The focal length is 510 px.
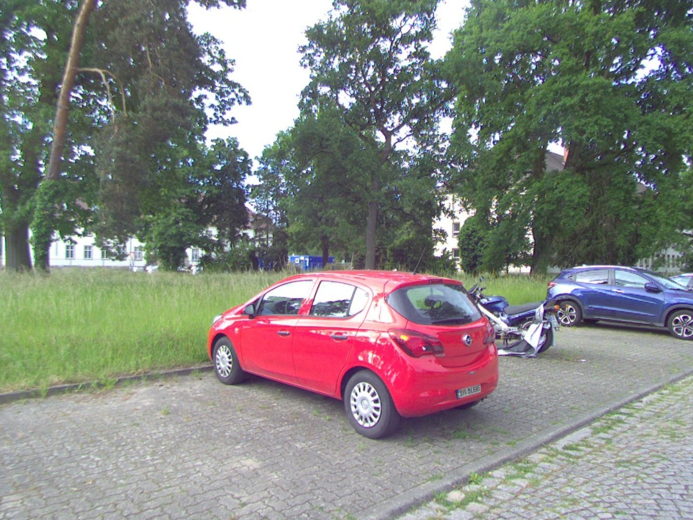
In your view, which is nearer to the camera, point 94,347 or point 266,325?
point 266,325

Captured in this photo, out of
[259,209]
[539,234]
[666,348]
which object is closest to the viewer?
[666,348]

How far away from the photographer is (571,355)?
889 centimetres

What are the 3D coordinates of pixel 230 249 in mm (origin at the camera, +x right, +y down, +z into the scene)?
(-11769, -992, 51607)

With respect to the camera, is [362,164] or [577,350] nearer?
[577,350]

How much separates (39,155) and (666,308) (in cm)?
2450

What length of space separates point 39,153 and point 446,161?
2033 cm

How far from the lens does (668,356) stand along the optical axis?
30.4 feet

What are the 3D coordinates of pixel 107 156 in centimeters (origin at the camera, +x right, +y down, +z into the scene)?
(-938, -389, 1979)

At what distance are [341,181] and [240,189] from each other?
26074 mm

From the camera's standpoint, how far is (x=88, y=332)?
773 centimetres

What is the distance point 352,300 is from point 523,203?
1231 inches

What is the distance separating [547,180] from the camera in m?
32.9

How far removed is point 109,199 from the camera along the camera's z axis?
2050 centimetres

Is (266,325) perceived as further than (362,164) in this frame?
No

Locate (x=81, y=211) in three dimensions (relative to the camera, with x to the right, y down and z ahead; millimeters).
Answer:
(-13064, -2277, 24852)

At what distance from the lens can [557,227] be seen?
34188mm

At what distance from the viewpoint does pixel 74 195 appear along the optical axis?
78.9 feet

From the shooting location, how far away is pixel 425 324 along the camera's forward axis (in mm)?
4681

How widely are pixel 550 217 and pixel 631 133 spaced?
731cm

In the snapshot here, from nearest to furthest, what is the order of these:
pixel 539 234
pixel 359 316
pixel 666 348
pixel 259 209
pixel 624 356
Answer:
pixel 359 316, pixel 624 356, pixel 666 348, pixel 539 234, pixel 259 209

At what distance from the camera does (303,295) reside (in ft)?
18.6

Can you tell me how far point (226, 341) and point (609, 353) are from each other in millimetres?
6822
